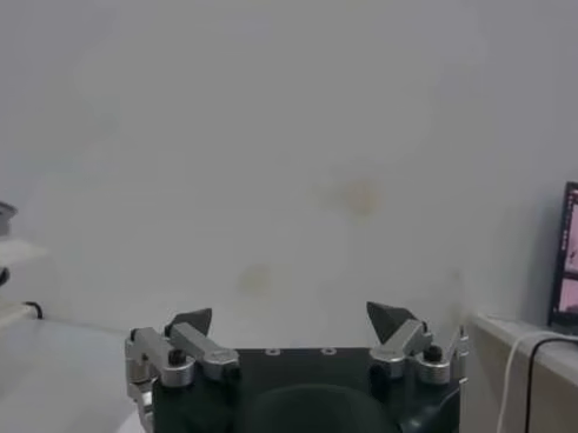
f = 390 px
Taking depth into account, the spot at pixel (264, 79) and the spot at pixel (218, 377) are 60.3cm apart.
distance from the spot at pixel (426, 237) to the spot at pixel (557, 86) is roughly 35.0cm
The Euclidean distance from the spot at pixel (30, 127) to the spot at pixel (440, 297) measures 80.2cm.
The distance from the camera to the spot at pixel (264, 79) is 67.0cm.
